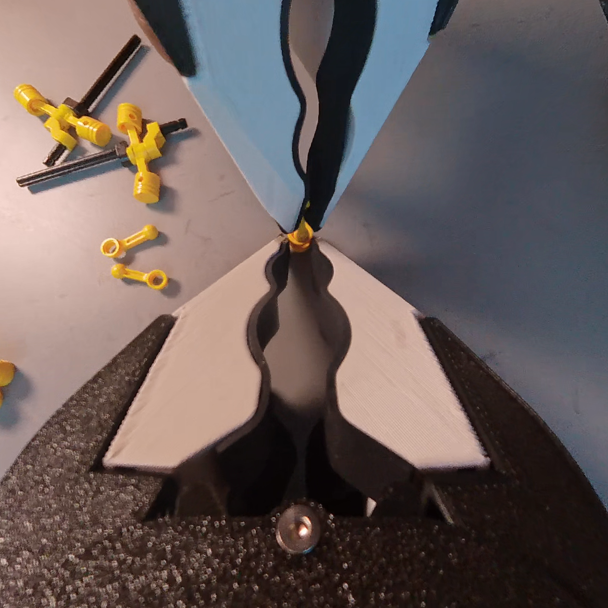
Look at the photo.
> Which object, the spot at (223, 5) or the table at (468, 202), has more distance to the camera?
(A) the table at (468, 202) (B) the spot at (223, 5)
(A) the table at (468, 202)
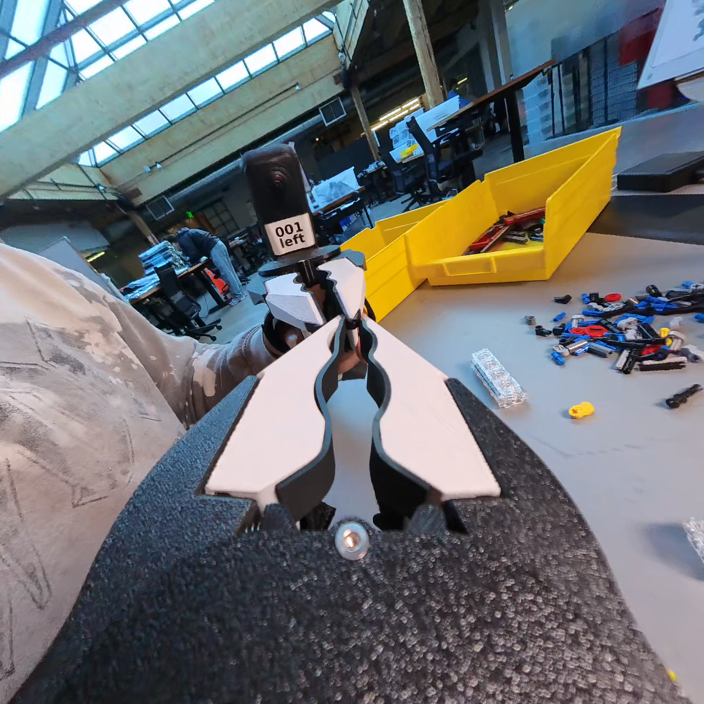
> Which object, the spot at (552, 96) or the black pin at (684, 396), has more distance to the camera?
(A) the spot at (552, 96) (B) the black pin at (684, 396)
(A) the spot at (552, 96)
